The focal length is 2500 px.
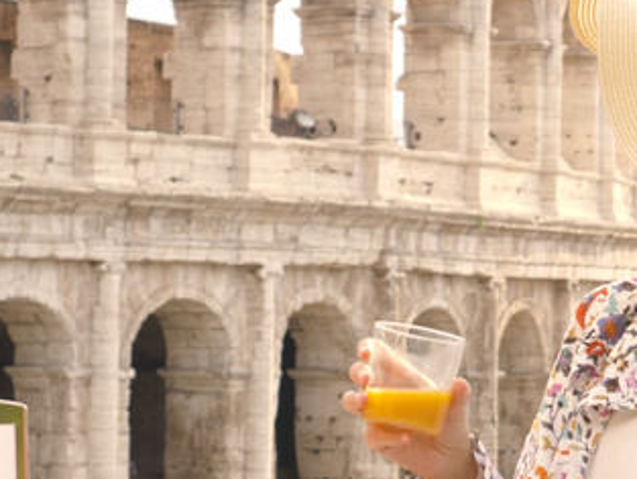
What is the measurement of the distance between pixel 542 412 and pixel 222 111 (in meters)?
22.3

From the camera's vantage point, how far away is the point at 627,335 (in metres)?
4.60

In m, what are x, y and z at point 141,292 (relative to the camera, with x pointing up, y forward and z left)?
(-0.54, 25.77, 1.82)

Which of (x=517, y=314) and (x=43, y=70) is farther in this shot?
(x=517, y=314)

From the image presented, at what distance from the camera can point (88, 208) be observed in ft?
82.4

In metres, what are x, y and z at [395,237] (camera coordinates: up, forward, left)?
(0.02, 28.05, -0.87)

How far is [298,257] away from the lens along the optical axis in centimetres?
2697

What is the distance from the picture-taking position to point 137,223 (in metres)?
25.5

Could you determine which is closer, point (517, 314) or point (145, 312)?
point (145, 312)

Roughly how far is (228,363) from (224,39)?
136 inches

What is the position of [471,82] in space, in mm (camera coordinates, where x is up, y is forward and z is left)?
(1864, 29713, -1815)

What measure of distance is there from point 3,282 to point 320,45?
551 cm

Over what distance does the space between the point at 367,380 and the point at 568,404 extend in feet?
1.27

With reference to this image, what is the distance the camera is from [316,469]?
2809 cm

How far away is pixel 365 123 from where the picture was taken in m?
28.2

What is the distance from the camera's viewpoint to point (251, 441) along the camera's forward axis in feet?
86.9

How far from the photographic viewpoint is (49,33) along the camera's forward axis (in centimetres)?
2583

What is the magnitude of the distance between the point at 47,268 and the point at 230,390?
2.72 meters

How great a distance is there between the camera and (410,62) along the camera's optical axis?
30153mm

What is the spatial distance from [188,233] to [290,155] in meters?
1.76
